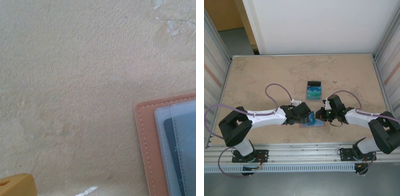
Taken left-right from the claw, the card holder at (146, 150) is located 1 cm to the right.
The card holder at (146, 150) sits 12 cm from the camera.
